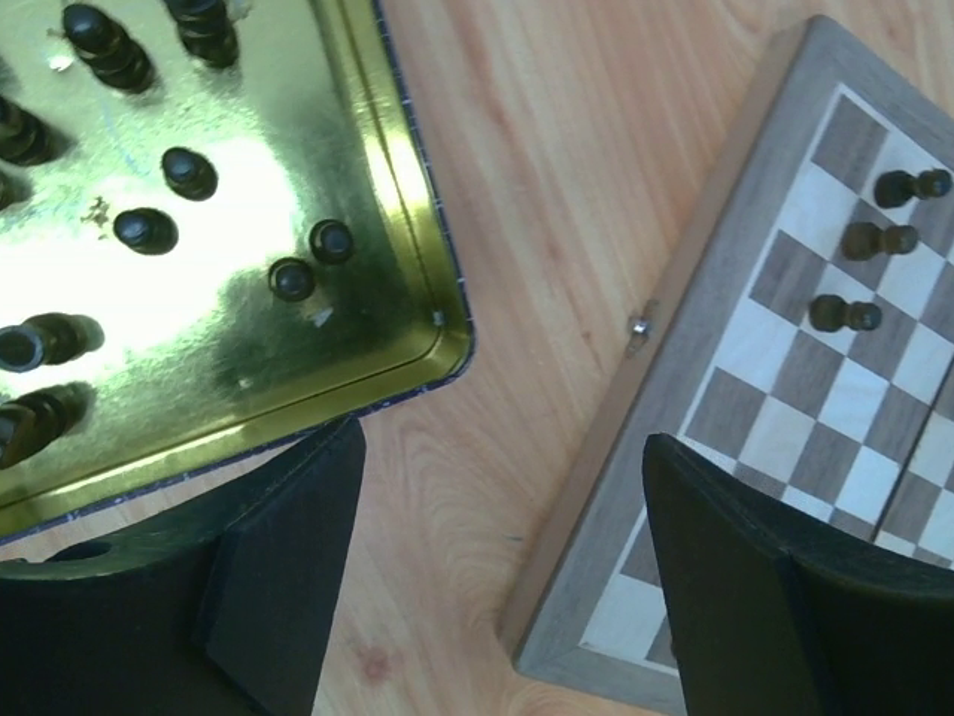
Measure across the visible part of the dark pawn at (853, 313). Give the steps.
True size ≈ 2.7 cm
Endpoints: (810, 313), (881, 313)
Size in the image = 881 - 810 = 71 px
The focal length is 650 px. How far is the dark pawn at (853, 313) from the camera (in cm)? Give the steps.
Distance = focal length * true size / size in the image = 650 * 2.7 / 71 = 24.7 cm
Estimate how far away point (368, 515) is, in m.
0.248
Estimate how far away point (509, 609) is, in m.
0.269
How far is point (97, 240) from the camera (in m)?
0.205
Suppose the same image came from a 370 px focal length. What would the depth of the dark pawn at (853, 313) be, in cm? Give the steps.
Distance = focal length * true size / size in the image = 370 * 2.7 / 71 = 14.1 cm
